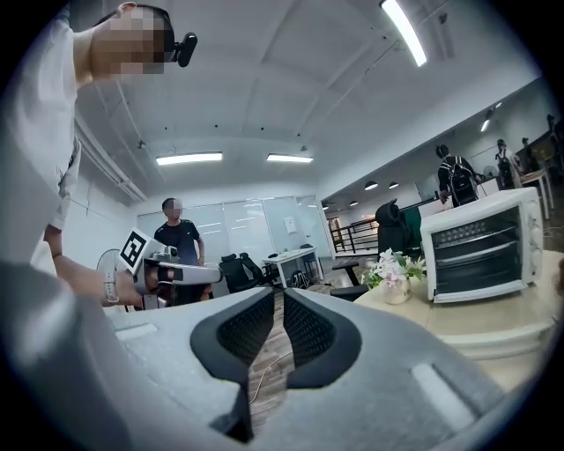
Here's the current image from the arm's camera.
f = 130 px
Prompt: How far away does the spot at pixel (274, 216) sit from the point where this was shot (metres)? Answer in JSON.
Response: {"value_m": 3.87}

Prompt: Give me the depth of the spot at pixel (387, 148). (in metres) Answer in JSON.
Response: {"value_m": 2.41}

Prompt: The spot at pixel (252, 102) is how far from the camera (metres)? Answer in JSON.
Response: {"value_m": 2.10}

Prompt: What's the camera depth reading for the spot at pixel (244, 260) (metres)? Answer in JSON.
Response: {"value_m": 2.92}

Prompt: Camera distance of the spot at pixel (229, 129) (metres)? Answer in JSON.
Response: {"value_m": 2.56}

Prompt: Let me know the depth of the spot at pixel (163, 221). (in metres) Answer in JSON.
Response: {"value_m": 2.61}

